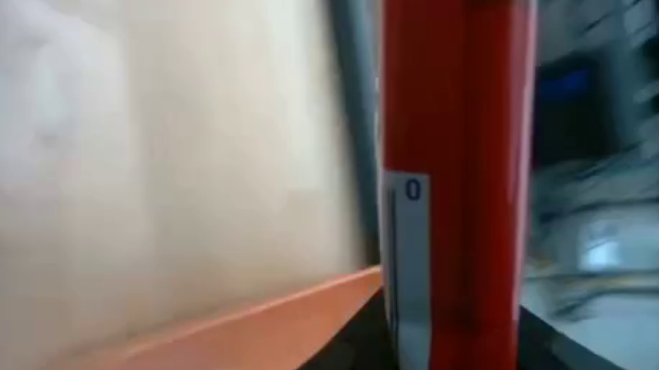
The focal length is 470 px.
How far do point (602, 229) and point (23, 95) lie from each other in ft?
9.776

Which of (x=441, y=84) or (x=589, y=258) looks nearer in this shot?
(x=441, y=84)

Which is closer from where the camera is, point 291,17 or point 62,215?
point 62,215

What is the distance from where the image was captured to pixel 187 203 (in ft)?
0.937

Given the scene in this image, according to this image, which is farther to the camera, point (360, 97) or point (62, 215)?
point (360, 97)

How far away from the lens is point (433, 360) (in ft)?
0.198

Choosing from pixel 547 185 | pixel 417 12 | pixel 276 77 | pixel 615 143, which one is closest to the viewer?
pixel 417 12

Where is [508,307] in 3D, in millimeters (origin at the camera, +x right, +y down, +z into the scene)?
(23, 16, 58)

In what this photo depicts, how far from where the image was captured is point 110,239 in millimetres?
256

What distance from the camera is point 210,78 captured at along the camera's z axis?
30.7cm

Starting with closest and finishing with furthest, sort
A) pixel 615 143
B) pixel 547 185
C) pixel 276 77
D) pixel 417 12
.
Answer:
pixel 417 12
pixel 276 77
pixel 615 143
pixel 547 185

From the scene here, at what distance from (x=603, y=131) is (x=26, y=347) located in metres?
2.310

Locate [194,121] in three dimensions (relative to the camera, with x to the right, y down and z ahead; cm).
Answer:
(-8.0, -3.8, 29.6)

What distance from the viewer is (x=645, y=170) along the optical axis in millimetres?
2154

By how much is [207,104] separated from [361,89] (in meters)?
0.128

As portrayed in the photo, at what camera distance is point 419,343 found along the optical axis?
0.200 feet

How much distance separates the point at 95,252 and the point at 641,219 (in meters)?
2.991

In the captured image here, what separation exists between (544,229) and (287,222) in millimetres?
2374

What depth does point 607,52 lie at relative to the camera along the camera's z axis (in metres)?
2.033

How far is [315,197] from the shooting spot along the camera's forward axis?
0.347m

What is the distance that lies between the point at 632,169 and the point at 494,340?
2.562 m

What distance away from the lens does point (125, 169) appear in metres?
0.267

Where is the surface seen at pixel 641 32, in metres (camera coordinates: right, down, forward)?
(1.586, -0.781, 2.258)
